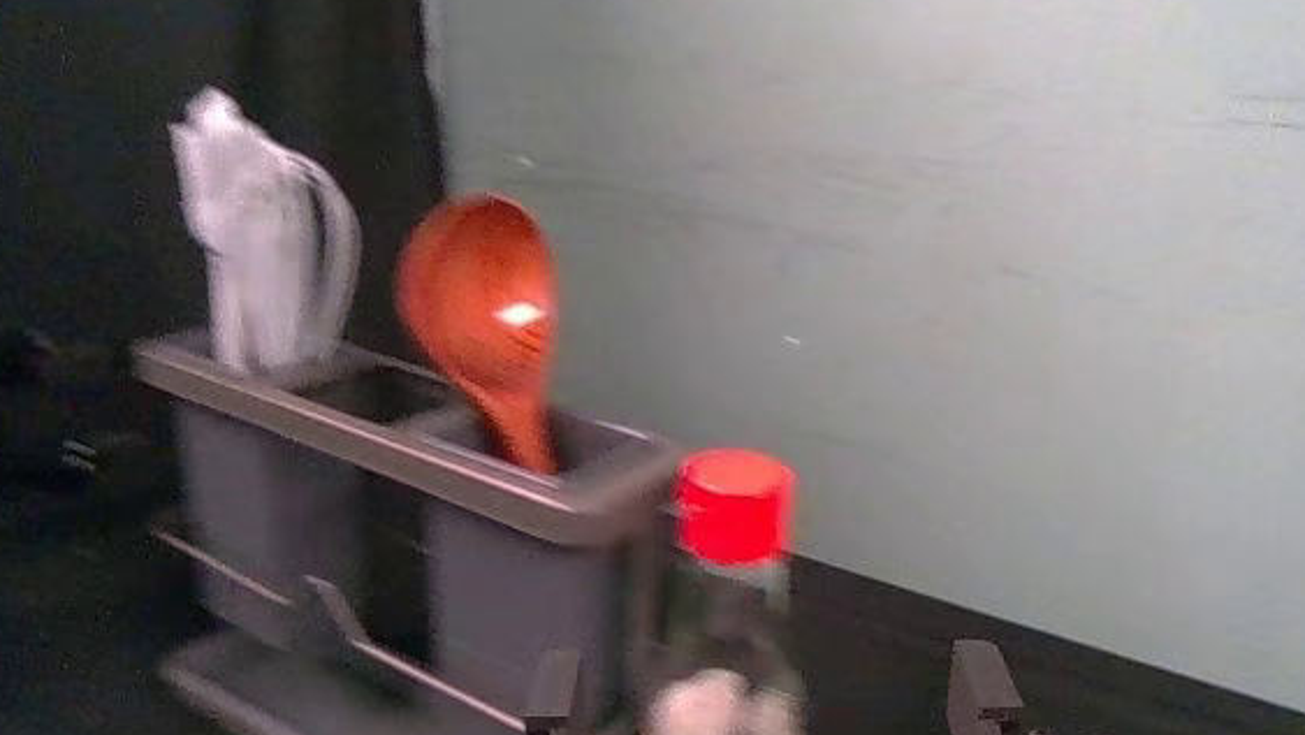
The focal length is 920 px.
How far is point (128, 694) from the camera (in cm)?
40.3
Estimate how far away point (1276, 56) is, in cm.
62.0
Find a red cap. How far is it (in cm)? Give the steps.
Position in the image: (735, 492)
Opposite edges: (677, 505), (791, 505)
Span in the image = 791 - 677 = 114 px
Real span ≈ 3.2 cm
Distance from the camera = focal length * real span / span in the image = 920 * 3.2 / 114 = 25.8 cm
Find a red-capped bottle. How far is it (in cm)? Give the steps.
Position in the image: (724, 706)
Opposite edges: (655, 663), (796, 670)
Span in the image = sqrt((796 - 655)^2 + (670 - 663)^2) = 141 px
Real span ≈ 4.2 cm
Distance from the camera = focal length * real span / span in the image = 920 * 4.2 / 141 = 27.4 cm
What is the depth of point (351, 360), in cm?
36.2
